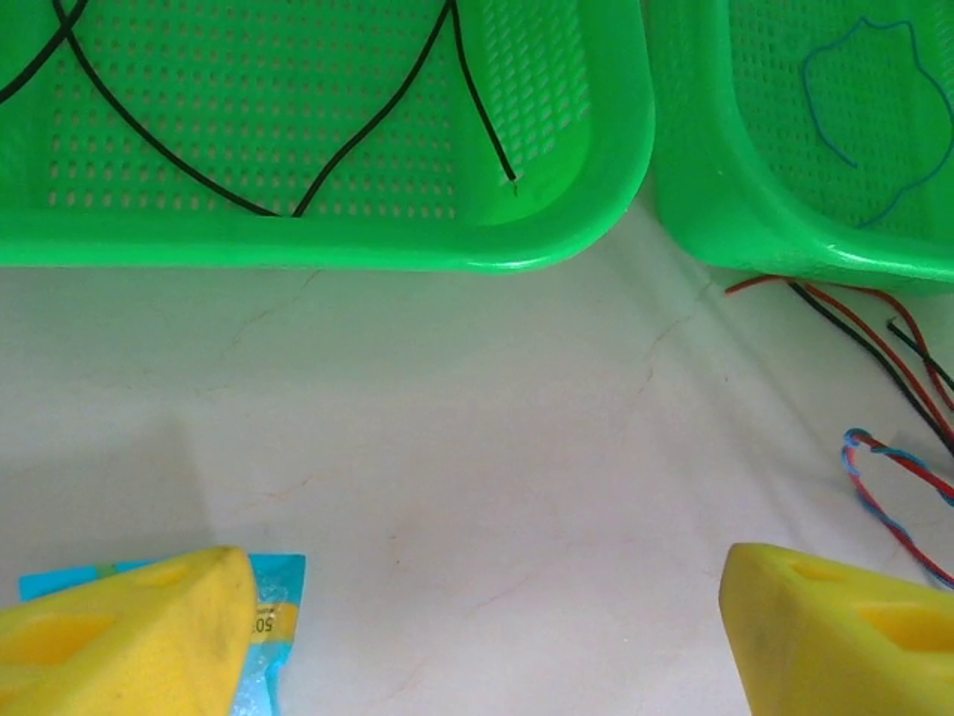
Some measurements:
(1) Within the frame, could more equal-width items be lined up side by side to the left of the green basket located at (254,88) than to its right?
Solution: no
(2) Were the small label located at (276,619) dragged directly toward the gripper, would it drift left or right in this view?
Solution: right
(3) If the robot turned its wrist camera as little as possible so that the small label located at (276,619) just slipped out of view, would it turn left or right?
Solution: right
